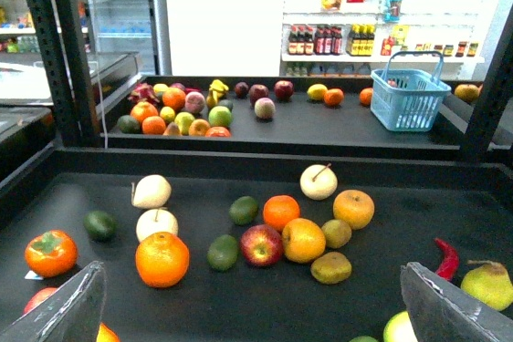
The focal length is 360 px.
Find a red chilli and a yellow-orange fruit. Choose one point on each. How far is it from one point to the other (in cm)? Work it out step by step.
Red chilli: pixel (447, 258), depth: about 71.1 cm
Yellow-orange fruit: pixel (303, 240), depth: about 70.4 cm
Difference across the image: about 29.0 cm
Depth difference = 71.1 - 70.4 = 0.7 cm
Distance = sqrt(difference across the image^2 + depth difference^2) = sqrt(29.0^2 + 0.7^2) = 29.0 cm
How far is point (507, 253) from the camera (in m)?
0.744
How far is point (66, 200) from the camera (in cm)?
94.9
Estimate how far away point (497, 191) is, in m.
0.924
